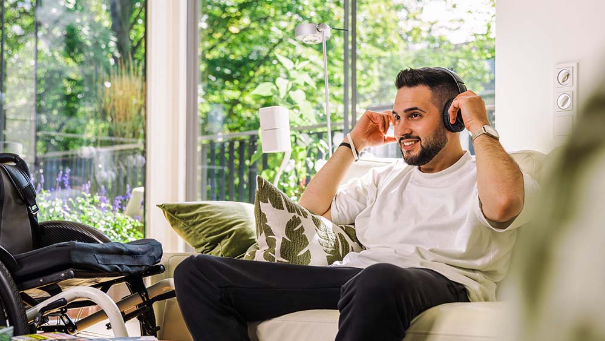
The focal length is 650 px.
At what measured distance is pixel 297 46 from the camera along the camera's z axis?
576cm

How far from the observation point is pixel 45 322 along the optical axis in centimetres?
191

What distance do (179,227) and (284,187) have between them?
2184 millimetres

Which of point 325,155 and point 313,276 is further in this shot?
point 325,155

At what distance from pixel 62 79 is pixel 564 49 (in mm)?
2889

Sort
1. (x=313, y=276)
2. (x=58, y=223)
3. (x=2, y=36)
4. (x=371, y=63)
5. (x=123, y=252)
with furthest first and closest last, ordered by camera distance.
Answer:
(x=371, y=63) > (x=2, y=36) > (x=58, y=223) > (x=123, y=252) > (x=313, y=276)

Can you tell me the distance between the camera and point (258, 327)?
1777 mm

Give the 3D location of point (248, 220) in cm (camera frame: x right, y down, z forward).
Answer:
(-19, 18, 235)

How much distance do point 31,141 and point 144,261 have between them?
2.06 metres

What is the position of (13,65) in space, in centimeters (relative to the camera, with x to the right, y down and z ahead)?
(-168, -61, 379)

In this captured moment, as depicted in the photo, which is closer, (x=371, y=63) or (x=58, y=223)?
(x=58, y=223)

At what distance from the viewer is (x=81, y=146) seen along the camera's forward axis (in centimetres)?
406

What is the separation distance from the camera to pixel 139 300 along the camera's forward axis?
207 centimetres

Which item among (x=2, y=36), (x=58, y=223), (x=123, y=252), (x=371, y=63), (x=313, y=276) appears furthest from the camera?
(x=371, y=63)

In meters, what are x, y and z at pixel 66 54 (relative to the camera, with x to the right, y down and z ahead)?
(-1.44, -0.71, 3.99)

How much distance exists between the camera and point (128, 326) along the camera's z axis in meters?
3.39

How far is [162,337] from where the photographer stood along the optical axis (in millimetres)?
2281

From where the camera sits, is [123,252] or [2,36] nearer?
[123,252]

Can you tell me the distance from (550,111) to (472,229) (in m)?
0.84

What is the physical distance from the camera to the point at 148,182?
4180 millimetres

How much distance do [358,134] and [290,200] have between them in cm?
40

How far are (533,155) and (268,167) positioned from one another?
2.81 meters

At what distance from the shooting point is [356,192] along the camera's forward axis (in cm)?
215
